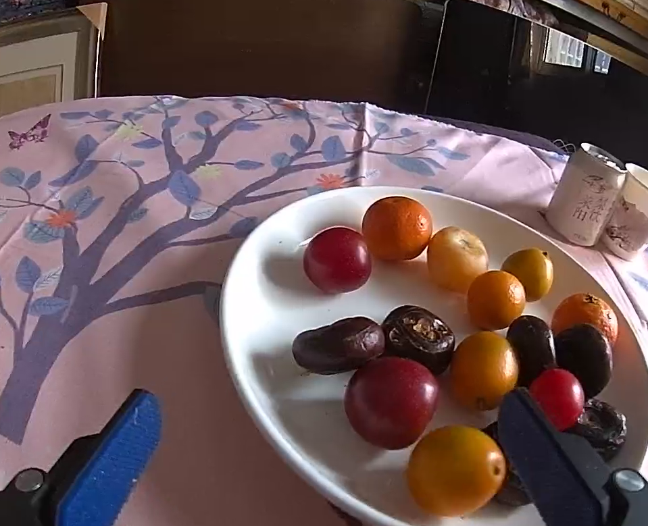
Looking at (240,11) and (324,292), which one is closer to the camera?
(324,292)

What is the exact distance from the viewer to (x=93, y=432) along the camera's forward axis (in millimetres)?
161

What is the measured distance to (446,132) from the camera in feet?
1.668

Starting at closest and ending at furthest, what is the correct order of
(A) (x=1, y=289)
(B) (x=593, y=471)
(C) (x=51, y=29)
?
(B) (x=593, y=471)
(A) (x=1, y=289)
(C) (x=51, y=29)

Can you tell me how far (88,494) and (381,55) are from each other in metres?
1.122

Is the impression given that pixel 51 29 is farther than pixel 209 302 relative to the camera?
Yes

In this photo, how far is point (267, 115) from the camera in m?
0.457

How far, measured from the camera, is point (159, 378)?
19.1 cm

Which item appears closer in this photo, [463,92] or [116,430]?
[116,430]

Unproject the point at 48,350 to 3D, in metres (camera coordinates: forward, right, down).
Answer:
(0.189, -0.152, 0.046)

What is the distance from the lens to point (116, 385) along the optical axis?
183 millimetres

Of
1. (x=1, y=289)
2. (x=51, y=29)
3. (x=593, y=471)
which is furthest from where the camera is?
(x=51, y=29)

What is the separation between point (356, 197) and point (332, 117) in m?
0.225

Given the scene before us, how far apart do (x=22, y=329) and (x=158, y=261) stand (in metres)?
0.099

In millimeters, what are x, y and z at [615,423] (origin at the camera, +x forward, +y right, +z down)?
(163, 150, 81)

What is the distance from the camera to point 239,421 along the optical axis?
0.594 feet

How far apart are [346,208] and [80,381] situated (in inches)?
7.92

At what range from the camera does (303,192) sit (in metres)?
0.347

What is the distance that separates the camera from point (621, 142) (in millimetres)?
1123

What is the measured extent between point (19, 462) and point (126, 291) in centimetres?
12.1

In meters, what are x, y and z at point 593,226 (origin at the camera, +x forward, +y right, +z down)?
(0.343, 0.262, -0.038)

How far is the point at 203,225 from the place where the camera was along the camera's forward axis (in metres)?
0.292

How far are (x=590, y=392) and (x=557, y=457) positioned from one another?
0.145 metres
